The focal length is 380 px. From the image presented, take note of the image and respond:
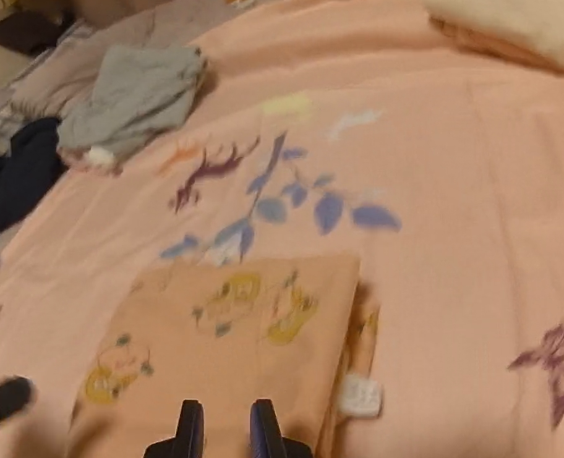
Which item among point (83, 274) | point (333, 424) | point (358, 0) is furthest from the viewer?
point (358, 0)

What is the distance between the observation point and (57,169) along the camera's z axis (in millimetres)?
593

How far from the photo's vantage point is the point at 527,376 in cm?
15.7

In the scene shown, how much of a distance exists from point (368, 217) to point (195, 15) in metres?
1.06

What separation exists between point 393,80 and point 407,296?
0.30 meters

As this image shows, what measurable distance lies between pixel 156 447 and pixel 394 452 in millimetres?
121

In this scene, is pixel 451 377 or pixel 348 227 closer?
pixel 451 377

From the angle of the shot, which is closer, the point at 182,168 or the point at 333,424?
the point at 333,424

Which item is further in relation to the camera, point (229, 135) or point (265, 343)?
point (229, 135)

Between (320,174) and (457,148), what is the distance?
0.13m

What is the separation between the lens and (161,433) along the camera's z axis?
16.9cm

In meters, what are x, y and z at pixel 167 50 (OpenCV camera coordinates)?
(-0.186, -0.331, 0.614)

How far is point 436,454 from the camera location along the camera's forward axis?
0.478ft

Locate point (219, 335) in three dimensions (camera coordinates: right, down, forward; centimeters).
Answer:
(-3.5, 5.9, 20.4)

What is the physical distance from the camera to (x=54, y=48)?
1.02 meters

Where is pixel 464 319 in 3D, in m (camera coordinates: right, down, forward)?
(0.104, 0.045, 0.193)

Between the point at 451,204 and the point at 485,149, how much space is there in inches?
3.11

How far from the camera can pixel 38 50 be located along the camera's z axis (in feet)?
3.38

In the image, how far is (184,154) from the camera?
1.554ft

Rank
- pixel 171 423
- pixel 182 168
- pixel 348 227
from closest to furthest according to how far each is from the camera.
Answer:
pixel 171 423, pixel 348 227, pixel 182 168

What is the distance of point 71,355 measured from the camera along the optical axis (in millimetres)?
283

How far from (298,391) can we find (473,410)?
0.295 feet

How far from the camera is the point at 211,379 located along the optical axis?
182 mm
